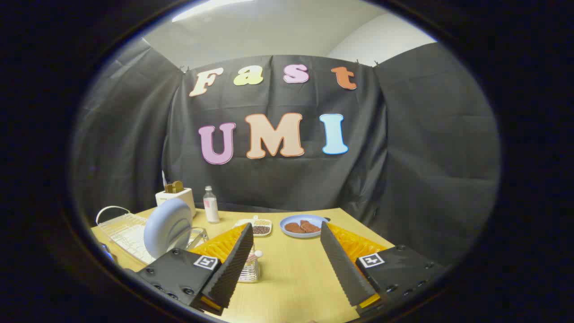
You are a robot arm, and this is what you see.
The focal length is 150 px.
camera to pixel <333, 102> distance pls
[centimeters]
Answer:
92.8 cm
Guess how far pixel <266, 196> is from the lens. [centimeters]
Answer:
95.1 cm
Report the depth value at pixel <407, 148>. [centimeters]
Answer:
69.2 cm
Find the depth of pixel <232, 237>. [centimeters]
Answer:
10.6 cm
Guess how far pixel <318, 75> is from the lens. [centimeters]
Answer:
91.7 cm
Which is nearer to us in this shot, pixel <297, 215> or pixel <170, 143>?
Answer:
pixel <297, 215>
